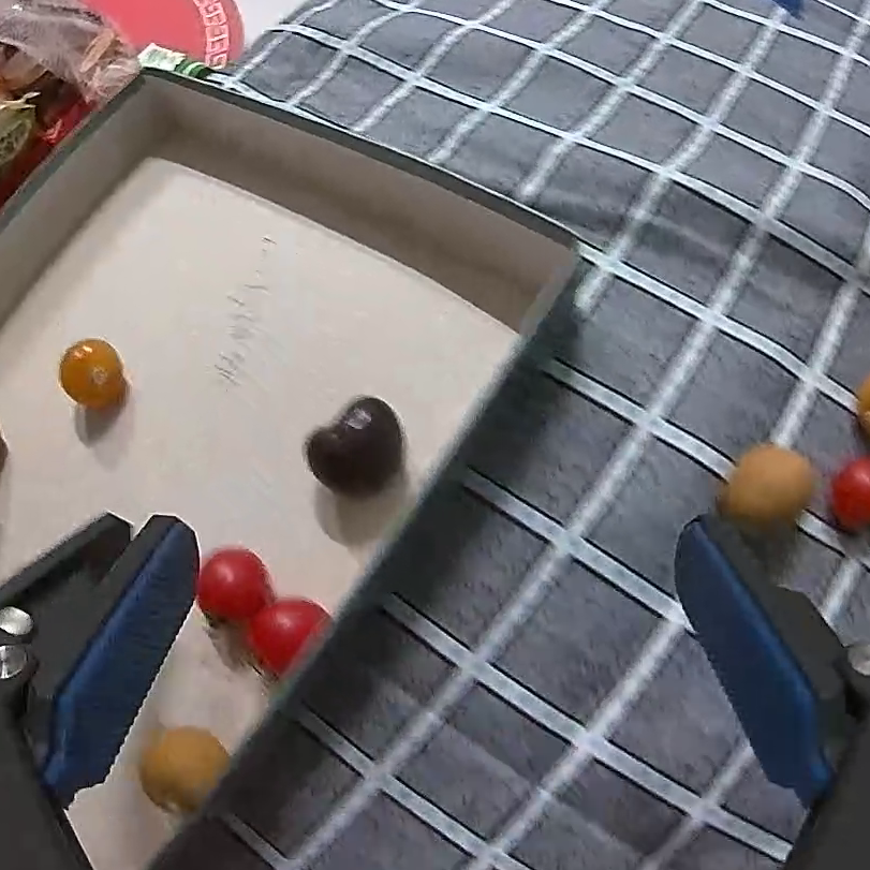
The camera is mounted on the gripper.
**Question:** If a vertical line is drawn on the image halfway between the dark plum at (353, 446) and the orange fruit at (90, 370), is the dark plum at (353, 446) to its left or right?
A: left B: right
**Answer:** B: right

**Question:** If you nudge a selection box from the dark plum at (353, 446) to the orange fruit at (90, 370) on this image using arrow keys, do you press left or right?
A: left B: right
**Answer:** A: left

